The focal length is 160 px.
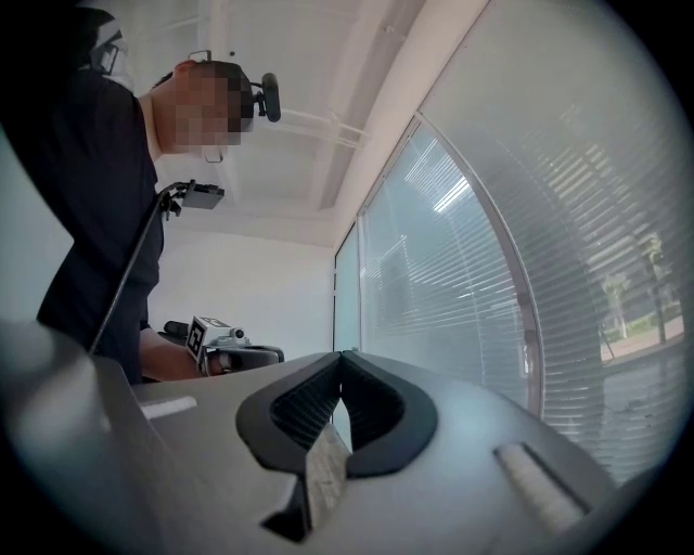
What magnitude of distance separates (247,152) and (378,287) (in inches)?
97.13

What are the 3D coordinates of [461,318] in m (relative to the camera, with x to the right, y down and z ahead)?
(0.406, 0.164, 0.483)

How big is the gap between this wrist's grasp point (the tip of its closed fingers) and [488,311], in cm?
52.6

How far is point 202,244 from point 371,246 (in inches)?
95.81

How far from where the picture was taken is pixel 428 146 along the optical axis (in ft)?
2.210

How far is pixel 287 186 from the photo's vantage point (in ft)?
7.890

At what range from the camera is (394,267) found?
93.2 centimetres

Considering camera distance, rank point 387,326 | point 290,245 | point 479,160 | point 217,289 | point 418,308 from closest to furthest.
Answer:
1. point 479,160
2. point 418,308
3. point 387,326
4. point 217,289
5. point 290,245

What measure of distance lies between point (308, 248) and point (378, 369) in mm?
2370

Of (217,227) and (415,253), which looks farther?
(217,227)

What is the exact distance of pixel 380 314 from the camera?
1.000m

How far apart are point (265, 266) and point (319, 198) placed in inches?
55.93

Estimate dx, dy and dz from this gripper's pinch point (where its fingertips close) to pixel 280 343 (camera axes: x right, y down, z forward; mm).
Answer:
(-739, 804, 1665)

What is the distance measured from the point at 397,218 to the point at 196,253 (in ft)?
8.660

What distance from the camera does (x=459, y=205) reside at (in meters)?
0.525

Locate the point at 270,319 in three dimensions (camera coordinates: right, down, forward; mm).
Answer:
(-885, 591, 1850)

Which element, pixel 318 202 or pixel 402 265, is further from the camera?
pixel 318 202

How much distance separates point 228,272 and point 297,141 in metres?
1.967

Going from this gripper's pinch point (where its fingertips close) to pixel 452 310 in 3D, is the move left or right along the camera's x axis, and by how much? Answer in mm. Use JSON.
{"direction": "right", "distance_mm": 404}

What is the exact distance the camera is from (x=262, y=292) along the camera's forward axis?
6.408ft

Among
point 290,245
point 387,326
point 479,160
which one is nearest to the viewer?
point 479,160

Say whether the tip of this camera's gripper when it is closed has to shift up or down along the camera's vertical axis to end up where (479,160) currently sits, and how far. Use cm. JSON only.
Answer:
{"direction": "up", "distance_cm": 43.7}

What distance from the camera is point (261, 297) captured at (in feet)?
6.319

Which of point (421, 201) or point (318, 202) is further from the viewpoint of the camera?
point (318, 202)

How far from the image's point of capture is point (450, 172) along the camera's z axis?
1.829 feet

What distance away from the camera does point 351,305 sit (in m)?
1.471

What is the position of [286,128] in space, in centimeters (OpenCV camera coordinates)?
(-68.6, -172.5, 155.7)
